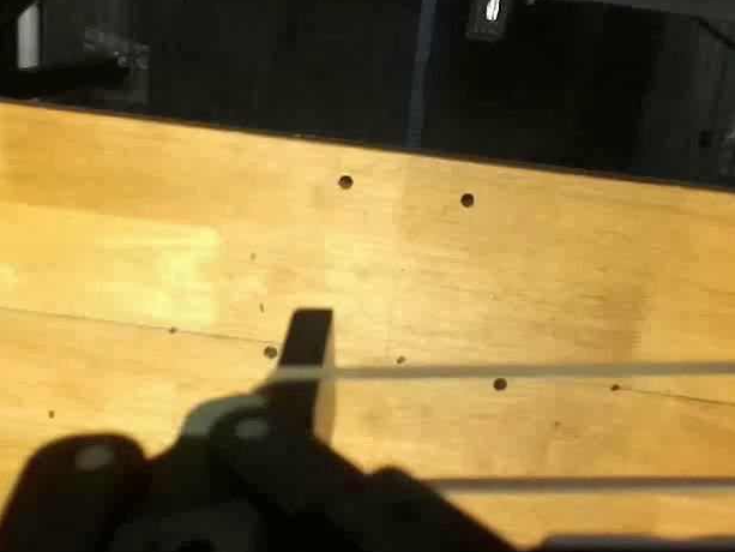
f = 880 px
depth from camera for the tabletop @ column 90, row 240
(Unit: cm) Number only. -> 60.1
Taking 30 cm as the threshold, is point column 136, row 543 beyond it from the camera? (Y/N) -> N
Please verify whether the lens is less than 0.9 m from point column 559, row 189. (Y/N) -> Y
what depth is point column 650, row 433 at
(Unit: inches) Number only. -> 23.6
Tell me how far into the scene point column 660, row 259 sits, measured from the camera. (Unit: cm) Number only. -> 56.0
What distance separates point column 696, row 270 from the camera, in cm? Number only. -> 55.9
